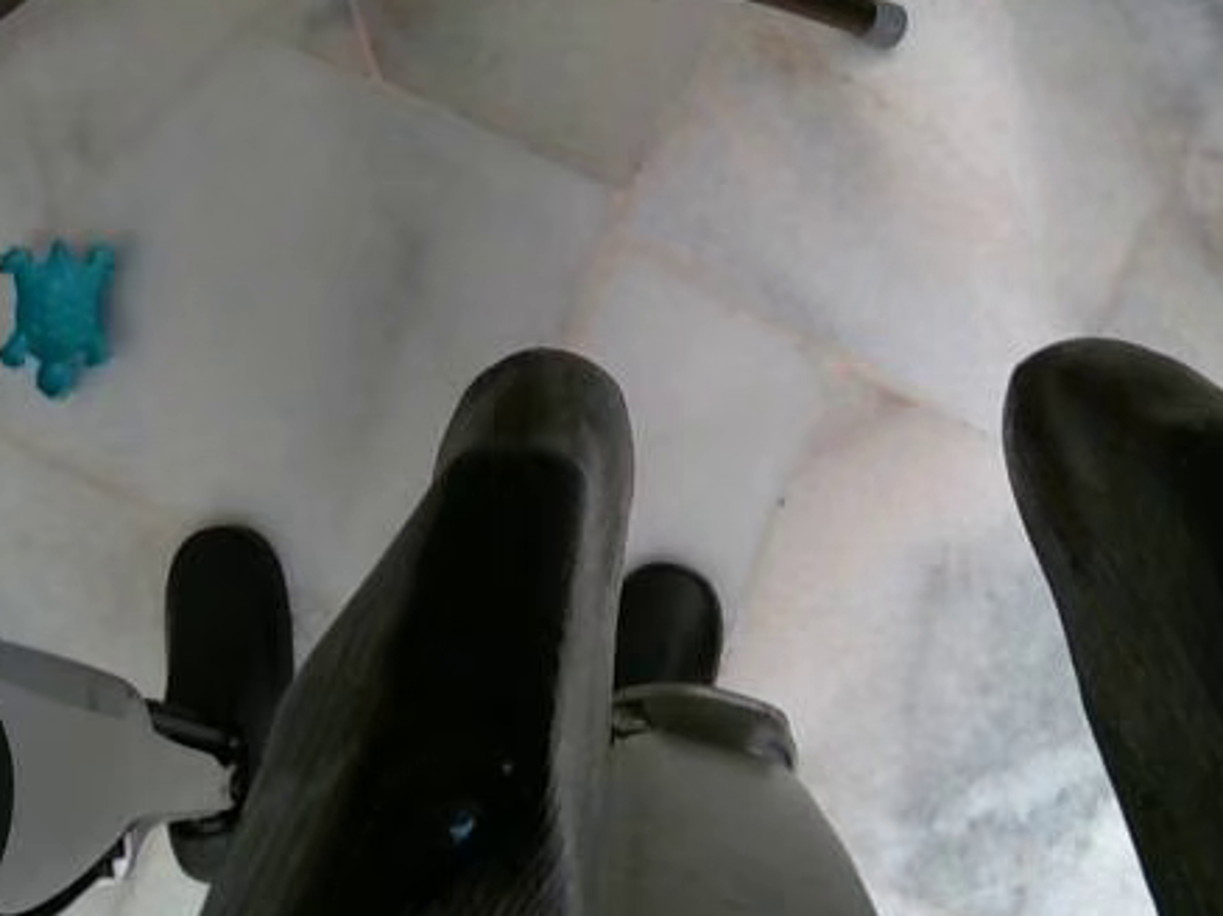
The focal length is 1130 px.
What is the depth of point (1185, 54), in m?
0.658
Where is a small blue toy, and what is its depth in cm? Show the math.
Location: (57, 311)
Opposite edges: (55, 241), (55, 397)
Size in the image = 397 - 241 = 156 px
Physical size ~ 9.1 cm
Distance = focal length * physical size / size in the image = 1130 * 9.1 / 156 = 65.9 cm
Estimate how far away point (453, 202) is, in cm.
66.2
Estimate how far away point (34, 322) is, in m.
0.648
